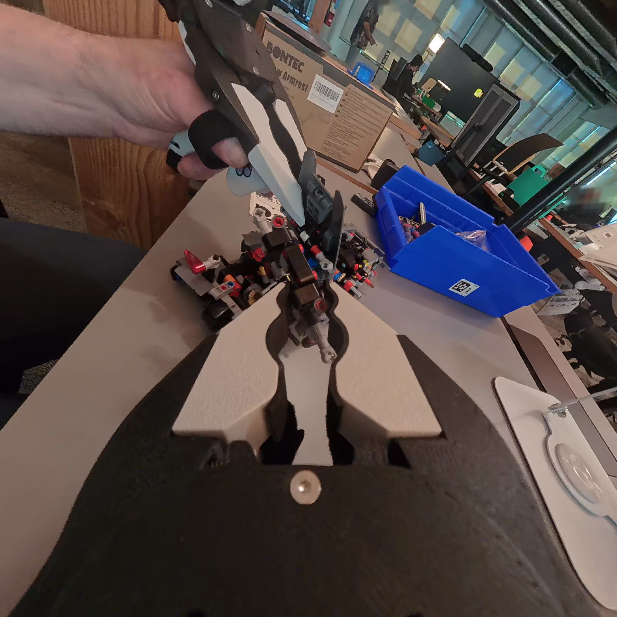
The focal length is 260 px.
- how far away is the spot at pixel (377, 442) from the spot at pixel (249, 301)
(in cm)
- approximately 16.1 centimeters
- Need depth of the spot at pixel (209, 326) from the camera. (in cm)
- approximately 22.0 centimeters
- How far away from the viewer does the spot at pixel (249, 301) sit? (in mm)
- approximately 205 millimeters
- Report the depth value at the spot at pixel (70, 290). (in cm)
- approximately 32.3 centimeters
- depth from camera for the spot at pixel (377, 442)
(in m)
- approximately 0.061 meters
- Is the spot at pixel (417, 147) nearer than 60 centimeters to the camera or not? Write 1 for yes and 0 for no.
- 0
